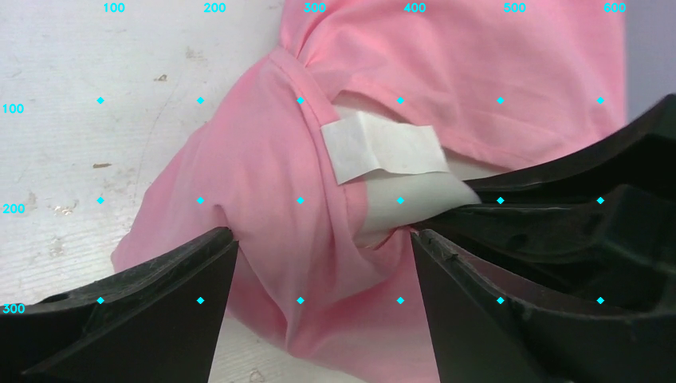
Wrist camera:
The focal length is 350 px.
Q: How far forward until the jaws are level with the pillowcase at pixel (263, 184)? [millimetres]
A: 18 mm
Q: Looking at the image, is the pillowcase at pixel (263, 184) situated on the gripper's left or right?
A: left
